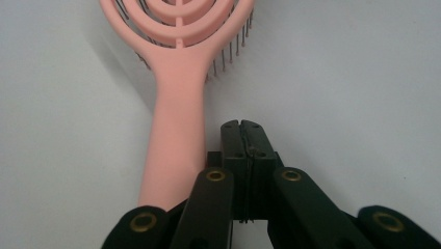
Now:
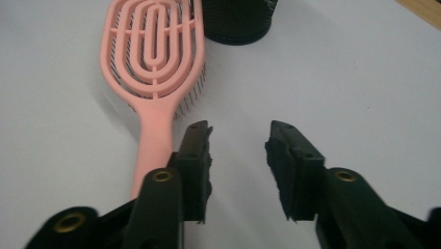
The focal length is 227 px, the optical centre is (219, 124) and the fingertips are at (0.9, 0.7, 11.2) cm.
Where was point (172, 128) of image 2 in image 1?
[202, 94]
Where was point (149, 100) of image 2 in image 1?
[169, 49]
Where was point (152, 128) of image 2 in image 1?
[174, 93]
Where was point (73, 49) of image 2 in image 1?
out of view
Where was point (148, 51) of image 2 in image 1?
out of view
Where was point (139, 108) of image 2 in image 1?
[155, 63]
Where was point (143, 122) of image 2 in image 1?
[160, 85]
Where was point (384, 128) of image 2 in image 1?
out of view
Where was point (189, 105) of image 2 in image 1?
[227, 62]
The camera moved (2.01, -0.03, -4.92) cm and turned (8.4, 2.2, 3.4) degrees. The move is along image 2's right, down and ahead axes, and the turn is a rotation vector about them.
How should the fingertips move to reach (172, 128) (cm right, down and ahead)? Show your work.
In image 1: (202, 94)
Lens distortion: small
Corrected for the turn = (202, 94) rotated by (-8.4, -2.2, -3.4) degrees = (193, 129)
Parallax in x = 193 − 172 = 21 px
Pixels from centre = 193 − 219 = -26 px
Depth = (focal length × move right − pixels from centre × move ahead) / parallax = (227 × 2.01 − (-26) × (-4.92)) / 21 = (456.27 − 127.92) / 21 = 328.35 / 21 = 15.6 cm
Right of the camera = (x − centre x) × depth / focal length = (172 − 219) × 15.6 / 227 = -3.2 cm
Down from the camera = (y − centre y) × depth / focal length = (128 − 124) × 15.6 / 227 = 0.3 cm
From the fingertips = (right, down, depth) − fingertips = (-3.2, 0.3, 15.6) − (0.9, 0.7, 11.2) = (-4.1, -0.4, 4.4) cm
Between the fingers? no
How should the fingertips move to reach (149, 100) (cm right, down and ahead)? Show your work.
In image 1: (169, 49)
Lens distortion: small
Corrected for the turn = (169, 49) rotated by (-8.4, -2.2, -3.4) degrees = (158, 87)
Parallax in y = 87 − 100 = -13 px
Pixels from centre = 87 − 124 = -37 px
Depth = (focal length × move down − pixels from centre × move ahead) / parallax = (227 × (-0.03) − (-37) × (-4.92)) / (-13) = (-6.81 − 182.04) / (-13) = -188.85 / (-13) = 14.5 cm
Right of the camera = (x − centre x) × depth / focal length = (149 − 219) × 14.5 / 227 = -4.5 cm
Down from the camera = (y − centre y) × depth / focal length = (100 − 124) × 14.5 / 227 = -1.5 cm
From the fingertips = (right, down, depth) − fingertips = (-4.5, -1.5, 14.5) − (0.9, 0.7, 11.2) = (-5.4, -2.2, 3.3) cm
Between the fingers? no
